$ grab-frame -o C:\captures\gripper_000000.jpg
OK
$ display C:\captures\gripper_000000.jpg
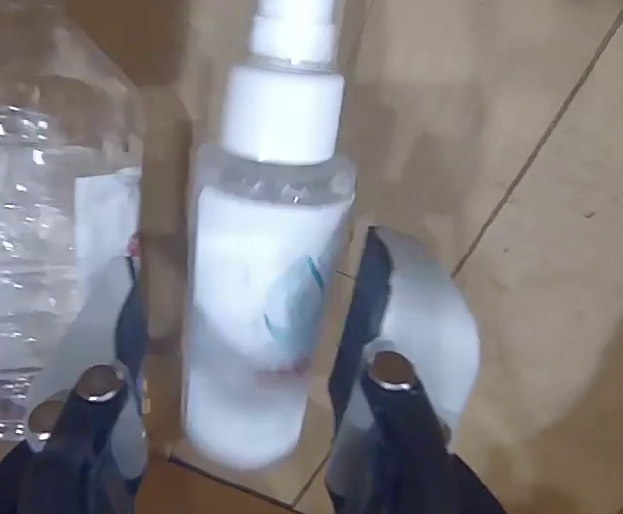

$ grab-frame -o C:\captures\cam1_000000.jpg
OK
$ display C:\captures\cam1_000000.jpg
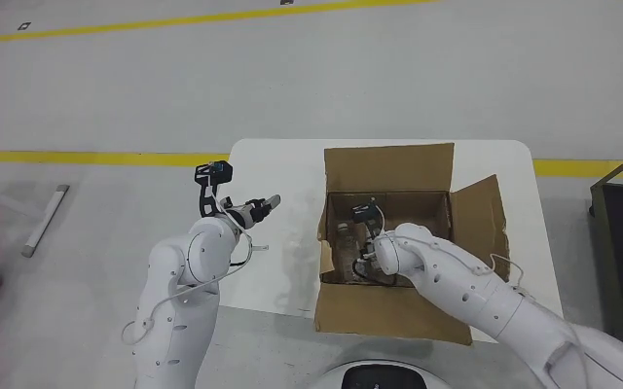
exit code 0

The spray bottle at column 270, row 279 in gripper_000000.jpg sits 10.6 cm from the camera.
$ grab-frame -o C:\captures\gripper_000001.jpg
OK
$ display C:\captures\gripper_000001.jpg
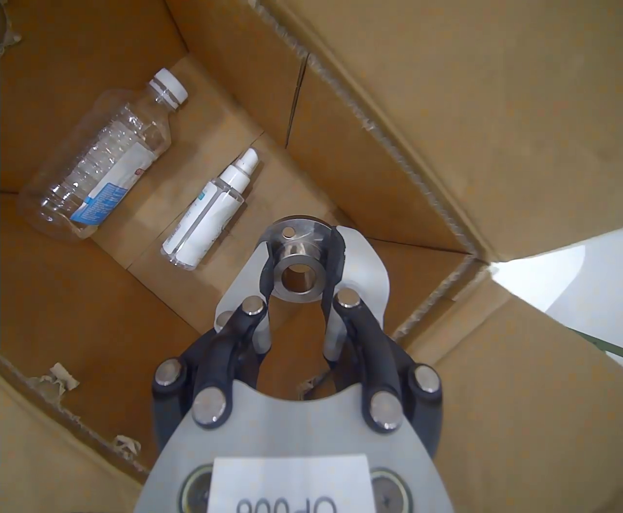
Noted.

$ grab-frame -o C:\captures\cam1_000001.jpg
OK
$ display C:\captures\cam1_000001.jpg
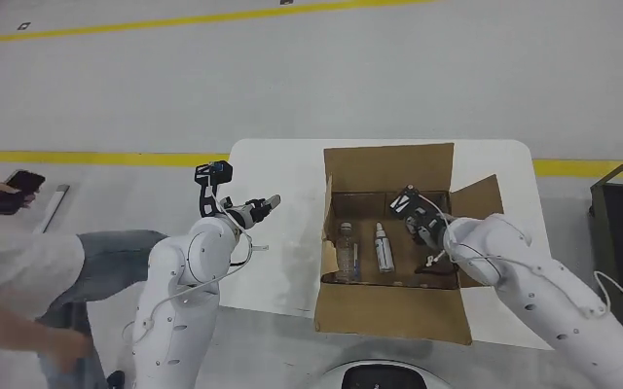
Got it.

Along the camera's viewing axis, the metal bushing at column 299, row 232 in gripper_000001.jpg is 13.5 cm out.
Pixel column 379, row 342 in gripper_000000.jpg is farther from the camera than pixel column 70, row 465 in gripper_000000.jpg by 2.9 cm.
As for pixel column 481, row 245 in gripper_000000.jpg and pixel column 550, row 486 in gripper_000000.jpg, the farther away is pixel column 550, row 486 in gripper_000000.jpg.
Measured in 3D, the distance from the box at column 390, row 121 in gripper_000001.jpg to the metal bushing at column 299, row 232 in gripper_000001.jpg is 7.3 cm.
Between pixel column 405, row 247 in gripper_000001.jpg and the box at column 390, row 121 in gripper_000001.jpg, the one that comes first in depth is the box at column 390, row 121 in gripper_000001.jpg.
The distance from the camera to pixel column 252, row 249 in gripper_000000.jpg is 10.2 cm.
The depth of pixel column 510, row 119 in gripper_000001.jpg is 8.4 cm.
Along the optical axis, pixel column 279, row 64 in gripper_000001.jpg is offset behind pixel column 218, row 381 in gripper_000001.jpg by 7.0 cm.
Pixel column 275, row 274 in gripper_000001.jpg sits 13.5 cm from the camera.
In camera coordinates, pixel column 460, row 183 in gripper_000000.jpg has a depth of 14.7 cm.
